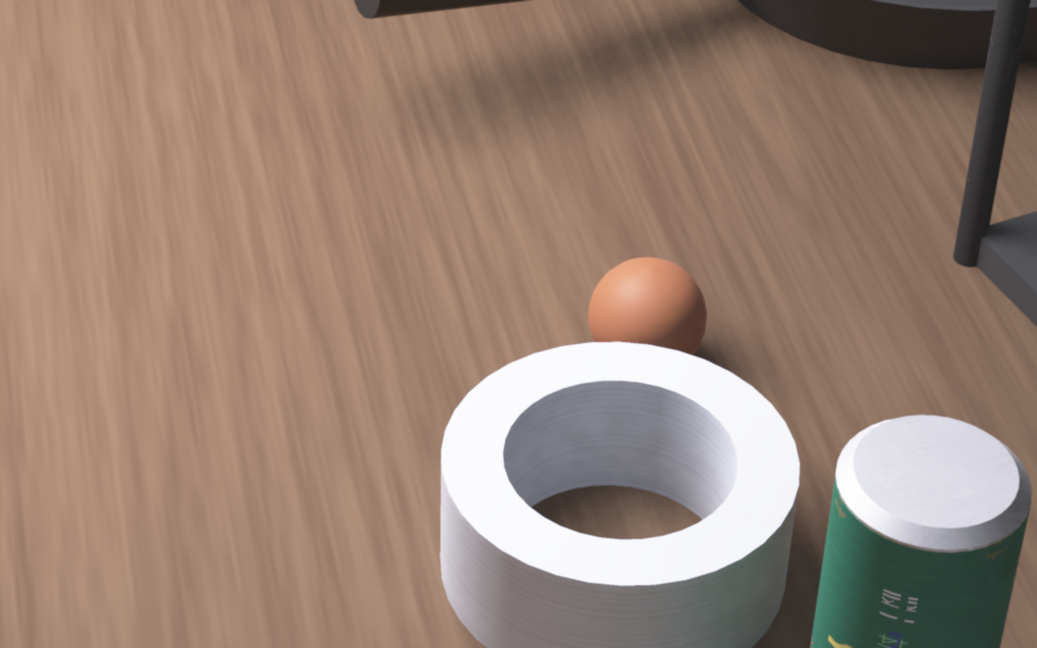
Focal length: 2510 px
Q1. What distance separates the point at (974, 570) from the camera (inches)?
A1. 26.3 inches

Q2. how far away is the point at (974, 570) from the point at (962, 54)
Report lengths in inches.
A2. 17.2 inches

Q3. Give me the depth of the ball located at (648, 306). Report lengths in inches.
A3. 34.8 inches

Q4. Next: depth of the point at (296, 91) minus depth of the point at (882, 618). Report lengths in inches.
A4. 14.3 inches

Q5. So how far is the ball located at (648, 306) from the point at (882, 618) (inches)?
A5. 8.9 inches

